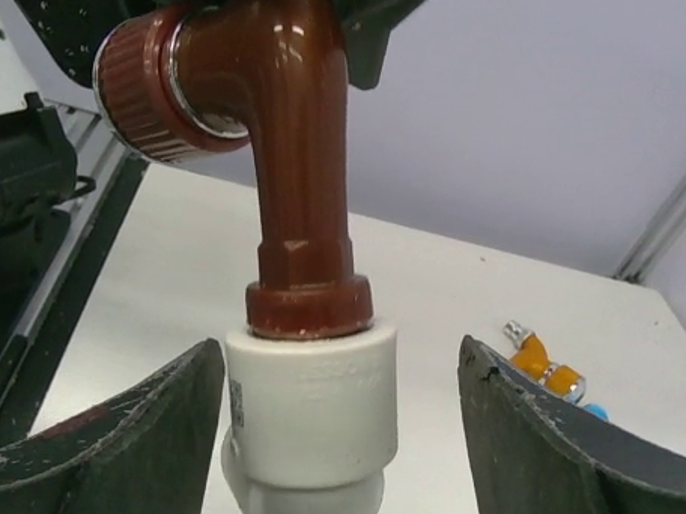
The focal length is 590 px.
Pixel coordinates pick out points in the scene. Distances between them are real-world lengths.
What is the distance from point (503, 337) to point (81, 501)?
59.1 centimetres

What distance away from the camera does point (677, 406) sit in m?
0.623

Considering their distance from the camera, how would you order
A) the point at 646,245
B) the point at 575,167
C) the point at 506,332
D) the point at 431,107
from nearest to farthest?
1. the point at 506,332
2. the point at 431,107
3. the point at 575,167
4. the point at 646,245

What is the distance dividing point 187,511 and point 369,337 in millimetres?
51

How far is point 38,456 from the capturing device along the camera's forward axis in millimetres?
78

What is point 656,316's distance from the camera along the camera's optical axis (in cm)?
76.5

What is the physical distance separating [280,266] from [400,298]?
51.7 cm

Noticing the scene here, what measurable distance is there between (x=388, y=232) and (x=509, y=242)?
0.762 ft

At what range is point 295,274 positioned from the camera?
4.27 inches

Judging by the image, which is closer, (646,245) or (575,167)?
(575,167)

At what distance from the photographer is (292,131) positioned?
110 millimetres

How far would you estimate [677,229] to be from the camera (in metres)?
0.814

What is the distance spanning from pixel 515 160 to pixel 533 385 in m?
0.708

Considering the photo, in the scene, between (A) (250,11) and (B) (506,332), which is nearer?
(A) (250,11)

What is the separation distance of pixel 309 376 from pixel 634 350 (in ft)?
2.236

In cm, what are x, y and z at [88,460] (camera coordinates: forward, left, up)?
(7.7, 3.4, -2.7)

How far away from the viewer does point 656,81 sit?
71.8cm

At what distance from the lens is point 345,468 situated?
11.0 centimetres

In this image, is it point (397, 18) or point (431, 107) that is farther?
point (431, 107)

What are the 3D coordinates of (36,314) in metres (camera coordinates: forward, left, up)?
(0.458, 0.237, -0.045)

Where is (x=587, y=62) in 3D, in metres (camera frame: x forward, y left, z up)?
(0.701, -0.292, 0.233)

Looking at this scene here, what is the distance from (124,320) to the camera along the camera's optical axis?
481 mm

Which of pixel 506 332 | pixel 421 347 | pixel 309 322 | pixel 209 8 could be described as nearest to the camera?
pixel 309 322
